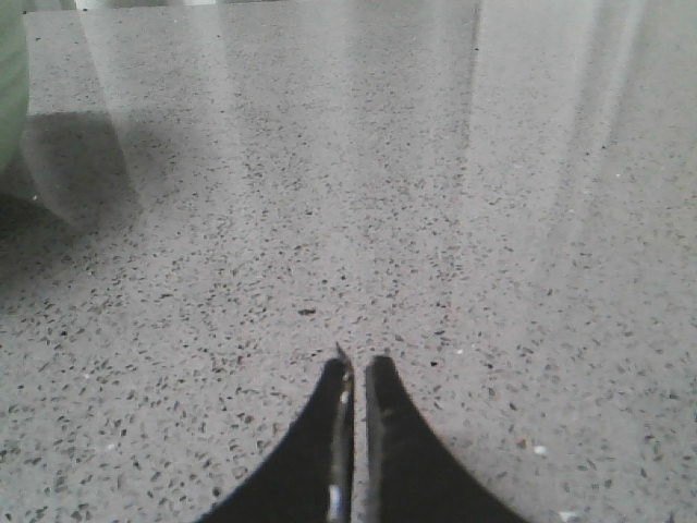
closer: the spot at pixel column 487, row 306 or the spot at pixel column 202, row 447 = the spot at pixel column 202, row 447
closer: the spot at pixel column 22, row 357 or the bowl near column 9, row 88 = the spot at pixel column 22, row 357
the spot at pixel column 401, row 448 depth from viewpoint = 78 millimetres
